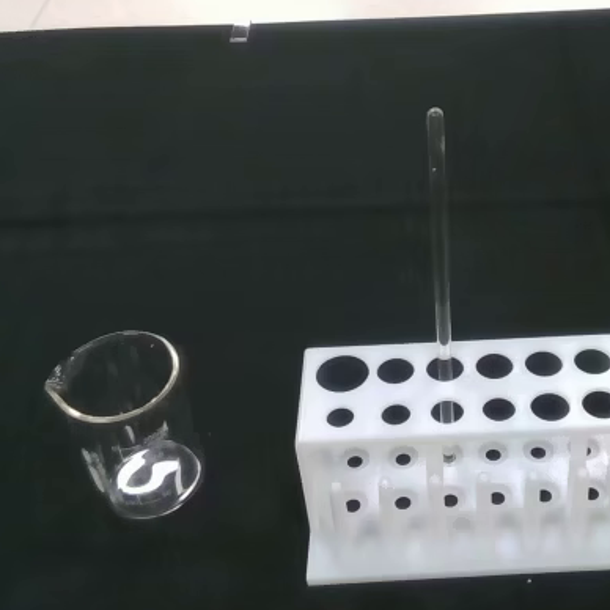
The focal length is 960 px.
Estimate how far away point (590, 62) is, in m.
0.985
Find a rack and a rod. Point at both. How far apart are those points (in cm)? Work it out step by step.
Rack: pixel (492, 469), depth ≈ 56.1 cm
Rod: pixel (440, 241), depth ≈ 50.8 cm
Offset in the image plane ≈ 13.6 cm
Depth offset = 56.1 − 50.8 = 5.3 cm
Total distance = √(offset in the image plane² + depth offset²) = √(13.6² + 5.3²) = 14.6 cm
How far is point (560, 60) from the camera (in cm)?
98.8
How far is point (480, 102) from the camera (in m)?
0.928
